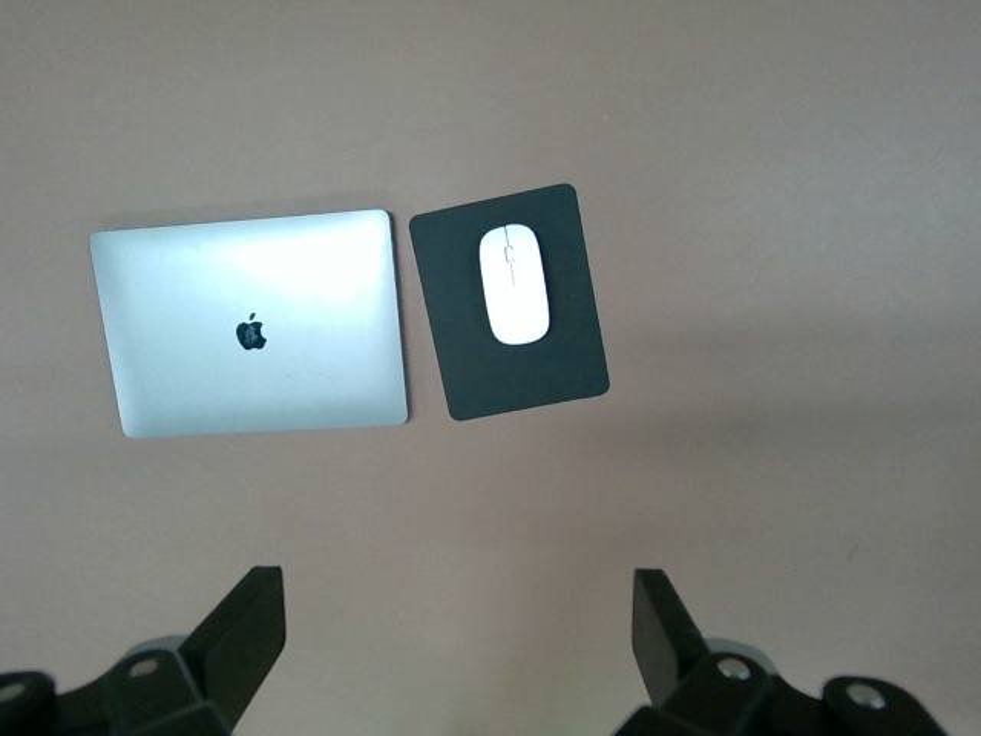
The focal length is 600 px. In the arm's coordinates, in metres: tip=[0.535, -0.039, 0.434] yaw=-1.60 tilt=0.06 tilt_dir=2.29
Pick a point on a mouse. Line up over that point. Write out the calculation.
Mouse: at (515, 282)
Where the gripper would land: (505, 379)
Error right in the picture ≈ 0.012 m
Error up in the picture ≈ 0.095 m
Picture right, in the arm's axes = (cos(yaw), sin(yaw)) = (cos(-1.60), sin(-1.60)) = (-0.029, -1.000)
Picture up, in the arm's axes = (-sin(yaw), cos(yaw)) = (1.000, -0.029)
Move = error right × picture right + error up × picture up = 0.012 × (-0.029, -1.000) + 0.095 × (1.000, -0.029) = (0.095, -0.015) m
Goal = tip + move = (0.535, -0.039) + (0.095, -0.015) = (0.630, -0.054) m
Distance to move = √(0.095² + (-0.015)²) = 0.096 m
Already lined up (within 0.02 m)? 0.096 ≥ 0.02, so no
